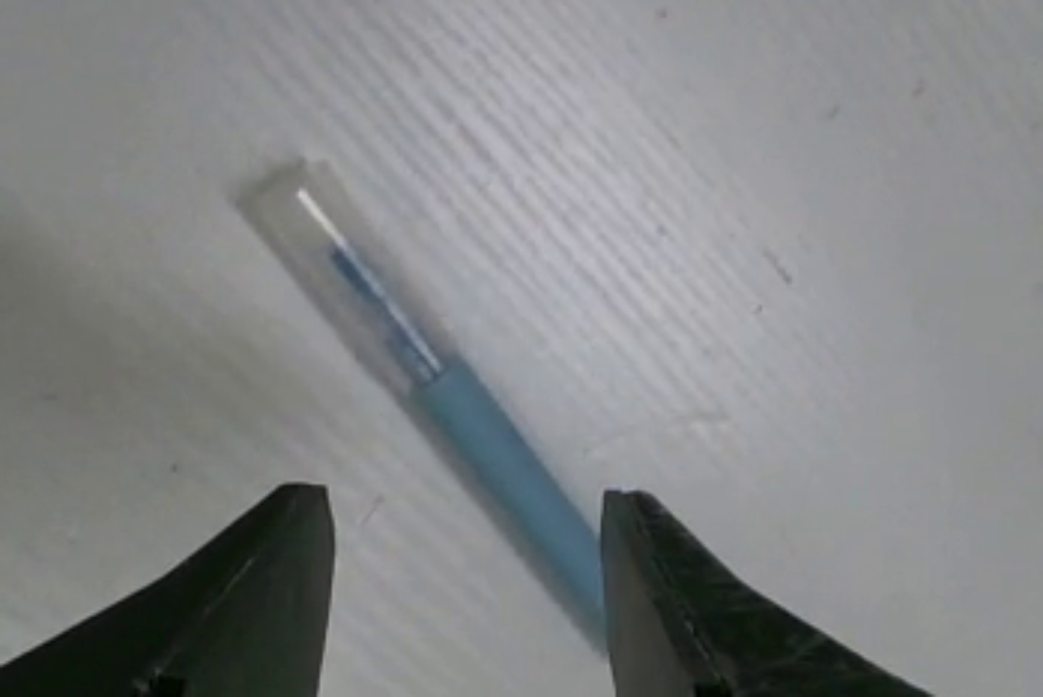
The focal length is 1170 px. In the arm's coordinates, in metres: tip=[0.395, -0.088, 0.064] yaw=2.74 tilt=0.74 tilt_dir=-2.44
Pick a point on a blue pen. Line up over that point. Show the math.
Blue pen: at (303, 213)
Spot straight below the gripper: (353, 410)
Offset right in the image ≈ -0.007 m
Offset up in the image ≈ 0.033 m
Image right, in the arm's axes = (cos(yaw), sin(yaw)) = (cos(2.74), sin(2.74)) = (-0.920, 0.391)
Image up, in the arm's axes = (-sin(yaw), cos(yaw)) = (-0.391, -0.920)
Move = offset right * image right + offset up * image up = -0.007 * (-0.920, 0.391) + 0.033 * (-0.391, -0.920) = (-0.006, -0.033) m
Goal = tip + move = (0.395, -0.088) + (-0.006, -0.033) = (0.389, -0.121) m
Distance to move = sqrt((-0.006)^2 + (-0.033)^2) = 0.034 m
Lined up already (within 0.02 m)? 0.034 >= 0.02, so no
